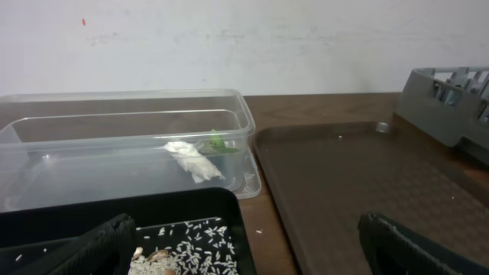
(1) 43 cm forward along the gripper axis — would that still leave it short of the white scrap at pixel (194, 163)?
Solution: no
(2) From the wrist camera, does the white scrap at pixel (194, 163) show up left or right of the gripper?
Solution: I'm going with left.
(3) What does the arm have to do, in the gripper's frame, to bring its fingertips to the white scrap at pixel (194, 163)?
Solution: Move 6.1 cm to the left, 8.4 cm down and 18.0 cm forward.
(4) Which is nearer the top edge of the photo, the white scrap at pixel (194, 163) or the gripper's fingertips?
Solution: The white scrap at pixel (194, 163) is nearer the top of the photo than the gripper's fingertips.
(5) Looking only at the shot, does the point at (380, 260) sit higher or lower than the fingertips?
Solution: In the shot, the point at (380, 260) appears lower than the fingertips.
